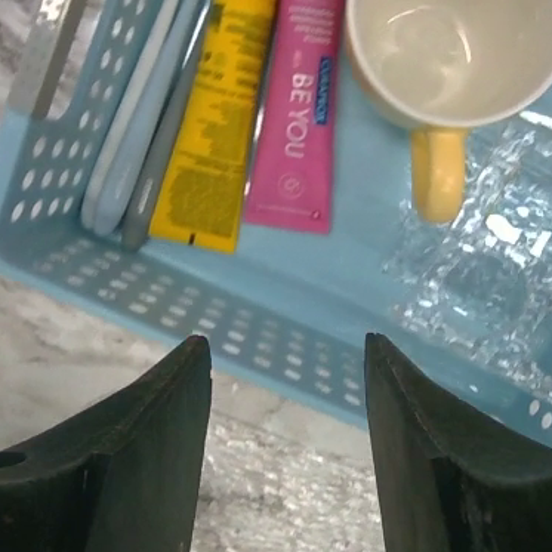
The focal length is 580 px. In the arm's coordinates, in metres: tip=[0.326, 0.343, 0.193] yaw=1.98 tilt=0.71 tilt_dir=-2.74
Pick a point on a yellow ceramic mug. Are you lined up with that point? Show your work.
Yellow ceramic mug: pixel (468, 18)
Spot straight below the gripper: (299, 260)
Gap right in the picture ≈ 0.081 m
Gap up in the picture ≈ 0.117 m
Picture right, in the arm's axes = (cos(yaw), sin(yaw)) = (cos(1.98), sin(1.98)) = (-0.398, 0.917)
Picture up, in the arm's axes = (-sin(yaw), cos(yaw)) = (-0.917, -0.398)
Move = gap right × picture right + gap up × picture up = 0.081 × (-0.398, 0.917) + 0.117 × (-0.917, -0.398) = (-0.140, 0.028) m
Target = tip + move = (0.326, 0.343) + (-0.140, 0.028) = (0.186, 0.371) m
Distance to move = √((-0.140)² + 0.028²) = 0.143 m
Lined up (within 0.02 m)? 0.143 ≥ 0.02, so no
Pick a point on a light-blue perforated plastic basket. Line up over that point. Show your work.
Light-blue perforated plastic basket: pixel (54, 166)
Spot straight below the gripper: (299, 260)
Gap right in the picture ≈ -0.109 m
Gap up in the picture ≈ 0.052 m
Picture right, in the arm's axes = (cos(yaw), sin(yaw)) = (cos(1.98), sin(1.98)) = (-0.398, 0.917)
Picture up, in the arm's axes = (-sin(yaw), cos(yaw)) = (-0.917, -0.398)
Move = gap right × picture right + gap up × picture up = -0.109 × (-0.398, 0.917) + 0.052 × (-0.917, -0.398) = (-0.004, -0.121) m
Target = tip + move = (0.326, 0.343) + (-0.004, -0.121) = (0.322, 0.222) m
Distance to move = √((-0.004)² + (-0.121)²) = 0.121 m
Lined up already (within 0.02 m)? 0.121 ≥ 0.02, so no
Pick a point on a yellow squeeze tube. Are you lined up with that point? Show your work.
Yellow squeeze tube: pixel (212, 108)
Spot straight below the gripper: (299, 260)
Gap right in the picture ≈ -0.040 m
Gap up in the picture ≈ 0.078 m
Picture right, in the arm's axes = (cos(yaw), sin(yaw)) = (cos(1.98), sin(1.98)) = (-0.398, 0.917)
Picture up, in the arm's axes = (-sin(yaw), cos(yaw)) = (-0.917, -0.398)
Move = gap right × picture right + gap up × picture up = -0.040 × (-0.398, 0.917) + 0.078 × (-0.917, -0.398) = (-0.056, -0.068) m
Target = tip + move = (0.326, 0.343) + (-0.056, -0.068) = (0.270, 0.275) m
Distance to move = √((-0.056)² + (-0.068)²) = 0.088 m
Lined up (within 0.02 m)? 0.088 ≥ 0.02, so no
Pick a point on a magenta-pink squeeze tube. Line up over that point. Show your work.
Magenta-pink squeeze tube: pixel (302, 92)
Spot straight below the gripper: (299, 260)
Gap right in the picture ≈ 0.003 m
Gap up in the picture ≈ 0.085 m
Picture right, in the arm's axes = (cos(yaw), sin(yaw)) = (cos(1.98), sin(1.98)) = (-0.398, 0.917)
Picture up, in the arm's axes = (-sin(yaw), cos(yaw)) = (-0.917, -0.398)
Move = gap right × picture right + gap up × picture up = 0.003 × (-0.398, 0.917) + 0.085 × (-0.917, -0.398) = (-0.079, -0.031) m
Target = tip + move = (0.326, 0.343) + (-0.079, -0.031) = (0.247, 0.312) m
Distance to move = √((-0.079)² + (-0.031)²) = 0.085 m
Lined up already (within 0.02 m)? 0.085 ≥ 0.02, so no
